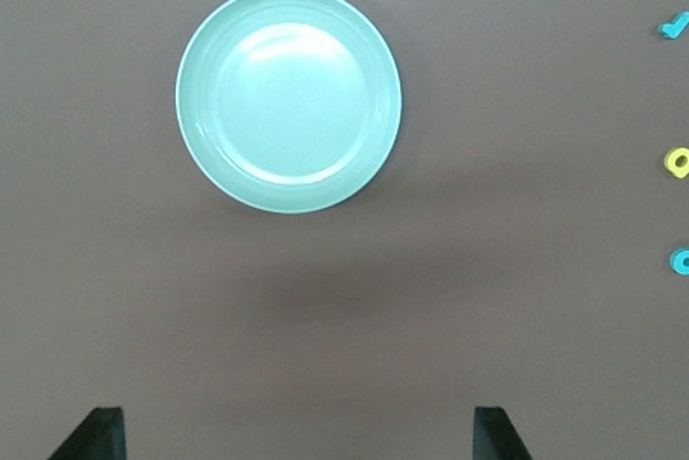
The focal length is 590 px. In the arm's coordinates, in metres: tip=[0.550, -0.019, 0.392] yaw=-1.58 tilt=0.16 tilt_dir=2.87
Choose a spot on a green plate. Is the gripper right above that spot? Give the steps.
Green plate: at (287, 78)
Spot straight below the gripper: (343, 162)
Error right in the picture ≈ -0.048 m
Error up in the picture ≈ 0.077 m
Picture right, in the arm's axes = (cos(yaw), sin(yaw)) = (cos(-1.58), sin(-1.58)) = (-0.009, -1.000)
Picture up, in the arm's axes = (-sin(yaw), cos(yaw)) = (1.000, -0.009)
Move = error right · picture right + error up · picture up = -0.048 · (-0.009, -1.000) + 0.077 · (1.000, -0.009) = (0.077, 0.047) m
Goal = tip + move = (0.550, -0.019) + (0.077, 0.047) = (0.627, 0.028) m
Distance to move = √(0.077² + 0.047²) = 0.090 m
Lined up (within 0.02 m)? 0.090 ≥ 0.02, so no
